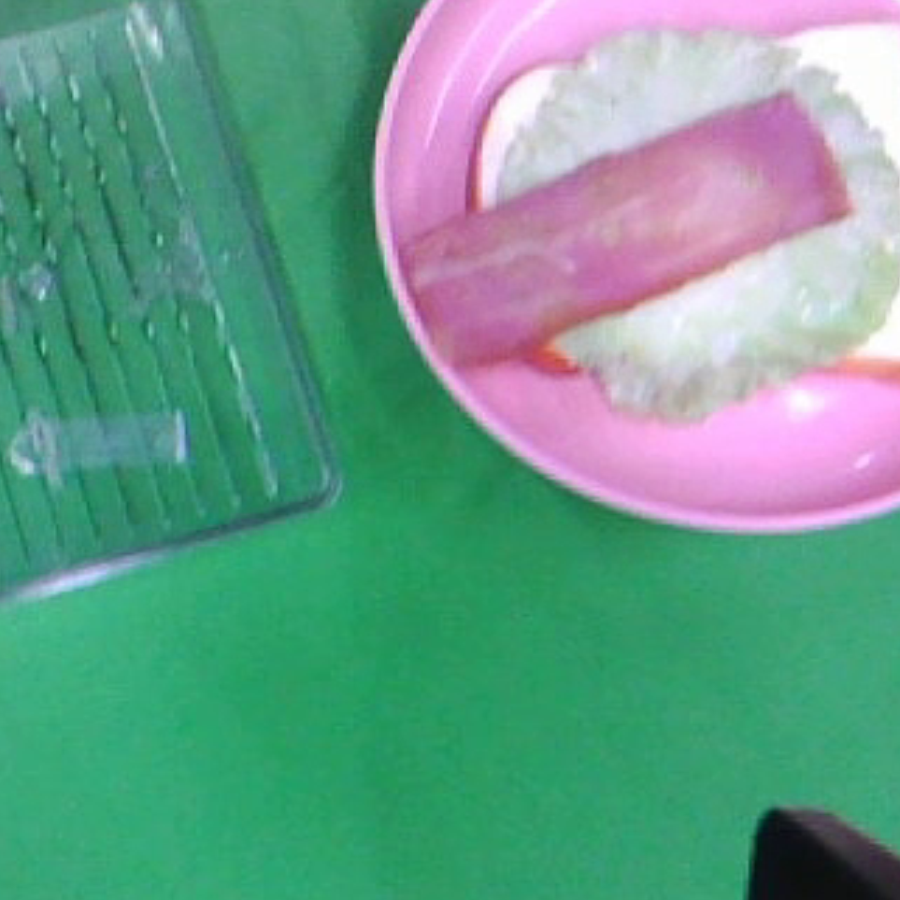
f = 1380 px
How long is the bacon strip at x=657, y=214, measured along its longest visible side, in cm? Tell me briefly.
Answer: About 12.6 cm.
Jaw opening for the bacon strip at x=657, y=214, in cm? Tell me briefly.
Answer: roughly 4.3 cm
